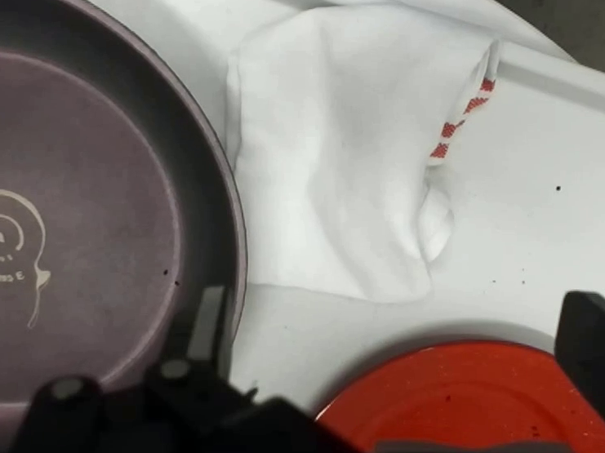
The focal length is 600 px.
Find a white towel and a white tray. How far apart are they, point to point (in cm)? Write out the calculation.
White towel: at (361, 80), depth ≈ 37.6 cm
White tray: at (575, 131), depth ≈ 39.4 cm
Difference in the image plane ≈ 14.6 cm
Depth difference = 39.4 − 37.6 = 1.8 cm
Straight-line distance = √(difference in the image plane² + depth difference²) = √(14.6² + 1.8²) = 14.7 cm
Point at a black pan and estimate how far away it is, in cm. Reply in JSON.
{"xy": [2, 220], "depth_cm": 38.2}
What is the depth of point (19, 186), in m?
0.377
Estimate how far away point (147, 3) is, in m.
0.374
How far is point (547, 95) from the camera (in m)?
0.388
